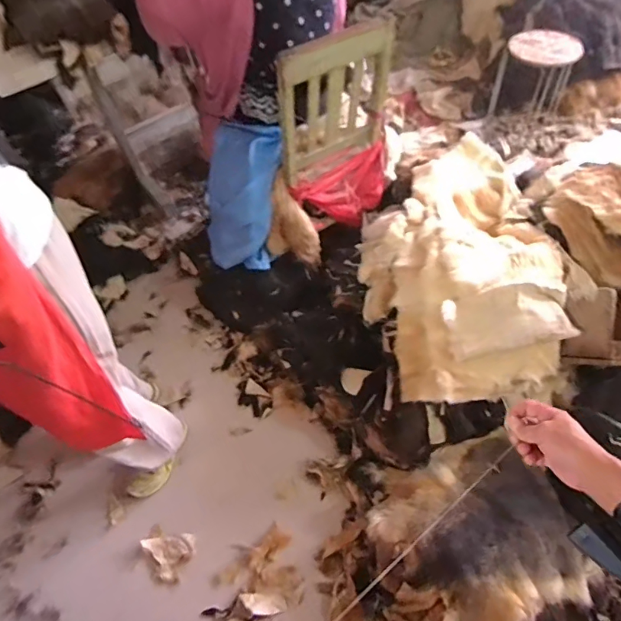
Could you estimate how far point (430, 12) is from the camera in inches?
89.10

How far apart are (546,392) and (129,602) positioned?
3.910 feet

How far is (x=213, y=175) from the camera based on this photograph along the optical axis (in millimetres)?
1467

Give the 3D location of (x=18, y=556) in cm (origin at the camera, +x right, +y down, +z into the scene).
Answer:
(-77.9, 65.8, 120.2)

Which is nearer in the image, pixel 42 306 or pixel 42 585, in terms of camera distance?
pixel 42 306

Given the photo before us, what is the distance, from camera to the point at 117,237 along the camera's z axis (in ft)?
5.685

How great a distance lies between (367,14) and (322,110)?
1545 mm

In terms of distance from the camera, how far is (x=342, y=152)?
1350mm

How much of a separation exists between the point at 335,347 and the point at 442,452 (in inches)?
16.11

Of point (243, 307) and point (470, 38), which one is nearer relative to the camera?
point (243, 307)

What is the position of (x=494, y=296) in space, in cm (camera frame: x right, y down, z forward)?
(44.9, -3.2, 110.0)

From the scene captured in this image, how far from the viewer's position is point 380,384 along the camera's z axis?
3.991ft

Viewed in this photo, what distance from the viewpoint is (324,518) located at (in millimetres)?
1217

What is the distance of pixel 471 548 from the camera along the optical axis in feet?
3.321

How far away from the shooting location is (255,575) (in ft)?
3.754

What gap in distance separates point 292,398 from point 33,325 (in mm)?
780

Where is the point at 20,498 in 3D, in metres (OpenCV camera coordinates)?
(-0.821, 0.535, 1.280)

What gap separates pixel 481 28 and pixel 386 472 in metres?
2.044

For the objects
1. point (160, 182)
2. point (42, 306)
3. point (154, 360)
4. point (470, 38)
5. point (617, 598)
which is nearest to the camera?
point (42, 306)

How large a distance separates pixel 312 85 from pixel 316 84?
11 millimetres

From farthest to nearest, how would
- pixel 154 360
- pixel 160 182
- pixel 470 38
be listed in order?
pixel 470 38 > pixel 160 182 > pixel 154 360

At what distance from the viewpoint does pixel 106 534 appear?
1.214 meters

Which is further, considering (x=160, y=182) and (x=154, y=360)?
(x=160, y=182)
